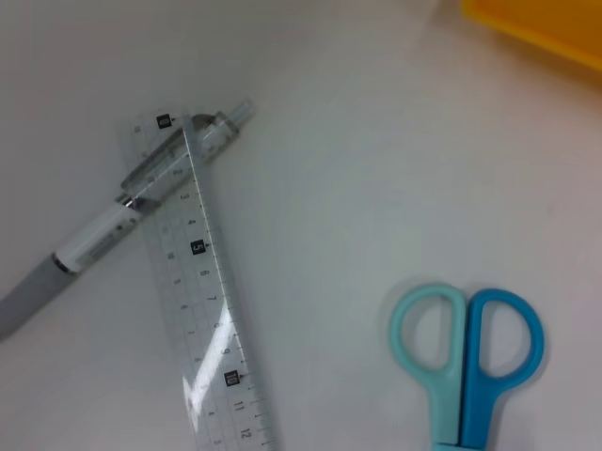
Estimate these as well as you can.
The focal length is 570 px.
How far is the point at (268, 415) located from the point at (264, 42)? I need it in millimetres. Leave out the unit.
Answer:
145
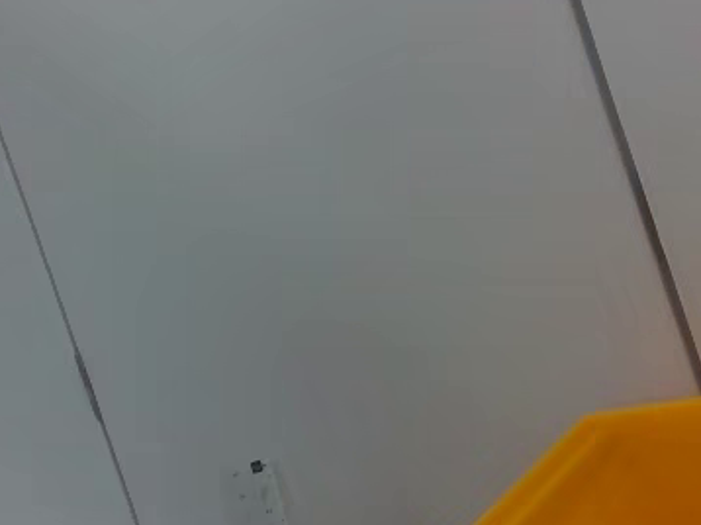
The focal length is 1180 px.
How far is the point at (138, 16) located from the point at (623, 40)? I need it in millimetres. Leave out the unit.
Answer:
287
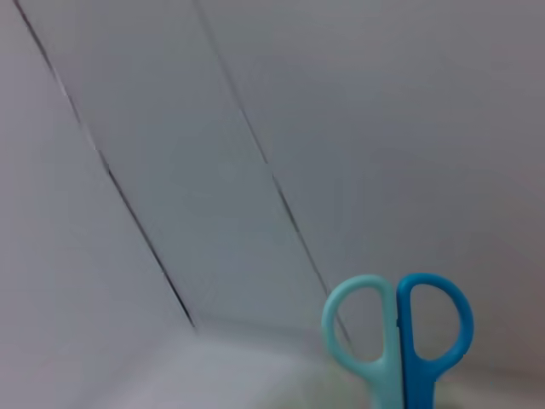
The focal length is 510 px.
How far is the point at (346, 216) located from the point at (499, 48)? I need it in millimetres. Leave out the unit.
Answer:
238
